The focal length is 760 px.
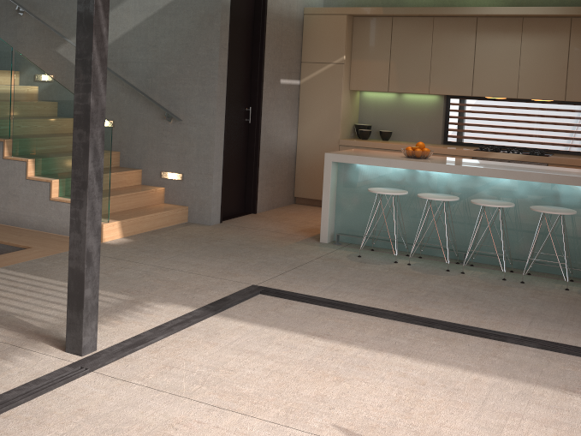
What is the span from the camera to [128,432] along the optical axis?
3.44 metres

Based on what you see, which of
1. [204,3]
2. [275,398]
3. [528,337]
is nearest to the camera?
[275,398]

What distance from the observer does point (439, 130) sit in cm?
965

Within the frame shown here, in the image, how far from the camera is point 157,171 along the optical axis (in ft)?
27.6

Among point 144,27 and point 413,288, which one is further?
point 144,27

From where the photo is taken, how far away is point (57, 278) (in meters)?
5.75

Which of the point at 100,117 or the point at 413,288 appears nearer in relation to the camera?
the point at 100,117

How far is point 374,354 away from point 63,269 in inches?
107

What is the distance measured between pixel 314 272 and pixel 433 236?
1.49 m

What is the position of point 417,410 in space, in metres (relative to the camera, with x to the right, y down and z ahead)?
(0.62, 0.94, 3.87)

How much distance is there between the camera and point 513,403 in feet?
13.2

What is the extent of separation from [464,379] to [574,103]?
576 centimetres

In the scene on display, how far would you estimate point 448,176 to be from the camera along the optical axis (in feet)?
23.5

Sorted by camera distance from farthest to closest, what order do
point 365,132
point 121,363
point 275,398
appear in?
point 365,132 → point 121,363 → point 275,398

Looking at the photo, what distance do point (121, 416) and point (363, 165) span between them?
445cm

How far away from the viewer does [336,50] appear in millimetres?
9460

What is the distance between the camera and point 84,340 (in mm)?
4225

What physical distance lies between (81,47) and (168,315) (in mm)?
1909

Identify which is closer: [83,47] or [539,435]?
[539,435]

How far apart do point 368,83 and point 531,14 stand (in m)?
2.16

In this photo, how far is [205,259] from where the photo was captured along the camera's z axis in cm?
666

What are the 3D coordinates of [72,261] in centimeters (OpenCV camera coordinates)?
(-120, 24, 418)

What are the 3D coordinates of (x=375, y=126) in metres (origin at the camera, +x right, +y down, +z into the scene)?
(1.13, -1.22, 10.02)
